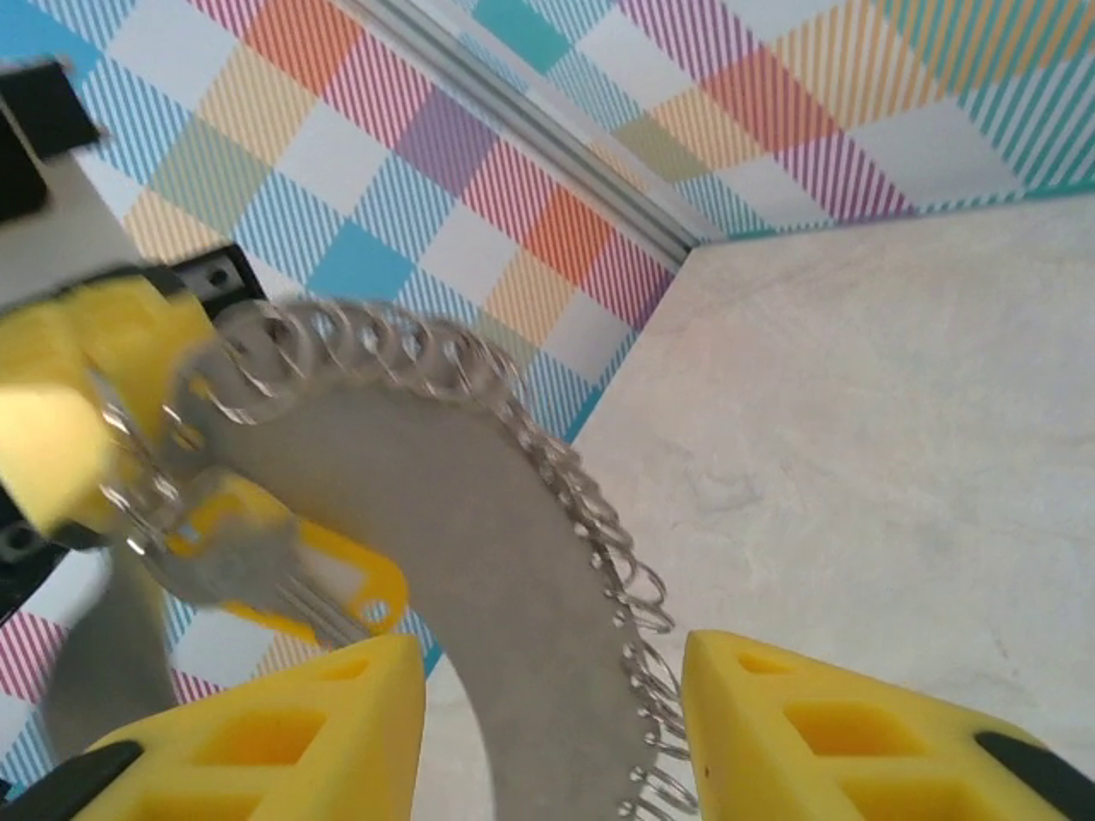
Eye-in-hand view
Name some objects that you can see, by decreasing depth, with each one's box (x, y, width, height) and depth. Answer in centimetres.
1. checkered cloth: [0, 0, 671, 792], 69.3 cm
2. checkered cloth: [416, 0, 679, 238], 54.4 cm

